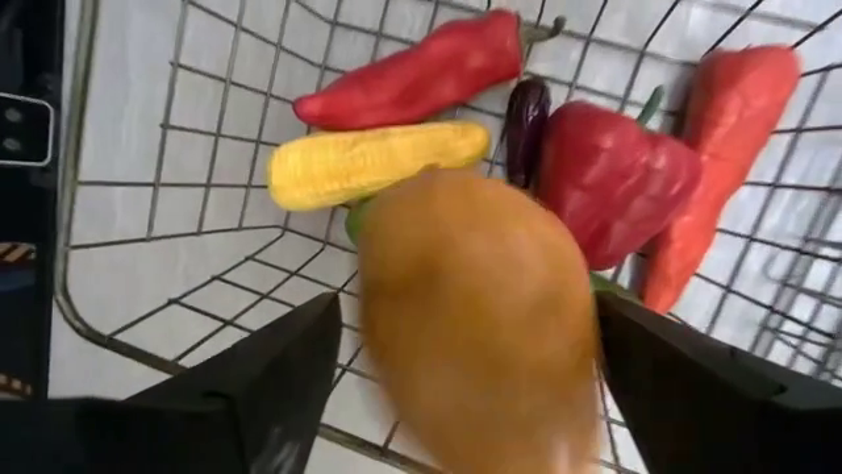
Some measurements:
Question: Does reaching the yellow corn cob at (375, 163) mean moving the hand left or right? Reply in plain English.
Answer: From the hand's current position, the yellow corn cob at (375, 163) is to the left.

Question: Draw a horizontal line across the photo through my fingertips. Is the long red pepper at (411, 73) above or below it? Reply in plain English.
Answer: In the photo, the long red pepper at (411, 73) is above the fingertips.

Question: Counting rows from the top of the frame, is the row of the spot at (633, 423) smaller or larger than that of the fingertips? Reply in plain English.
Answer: The row number is larger for the spot at (633, 423).

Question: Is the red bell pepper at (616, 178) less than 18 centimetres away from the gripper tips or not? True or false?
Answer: True

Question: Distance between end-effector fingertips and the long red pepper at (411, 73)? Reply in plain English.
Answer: The long red pepper at (411, 73) lies roughly 14.6 centimetres from the fingertips.

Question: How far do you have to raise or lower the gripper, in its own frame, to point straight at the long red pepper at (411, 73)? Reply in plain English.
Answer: The TCP, moving up or down in the gripper's own frame to center on the long red pepper at (411, 73), needs to go 5.9 centimetres up.

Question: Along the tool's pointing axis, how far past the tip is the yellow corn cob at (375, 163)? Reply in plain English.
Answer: The forward distance from the fingertips along the gripper's pointing direction to the yellow corn cob at (375, 163) is 11.2 centimetres.

